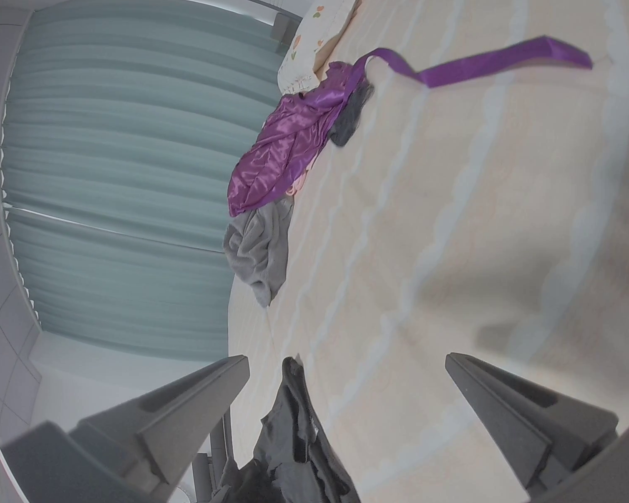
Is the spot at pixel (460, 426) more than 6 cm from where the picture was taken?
yes
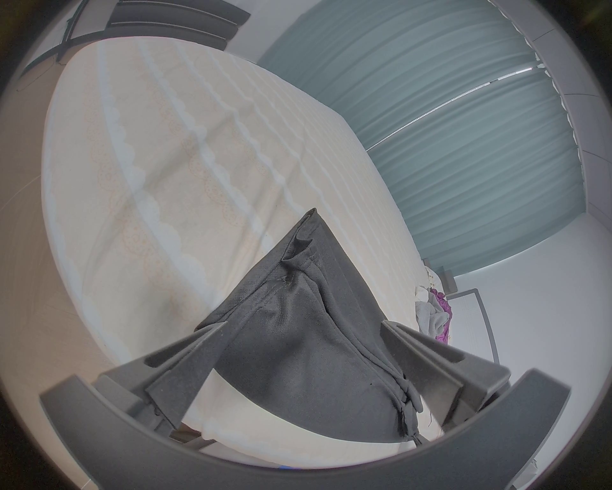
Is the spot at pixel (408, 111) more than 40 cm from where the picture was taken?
yes
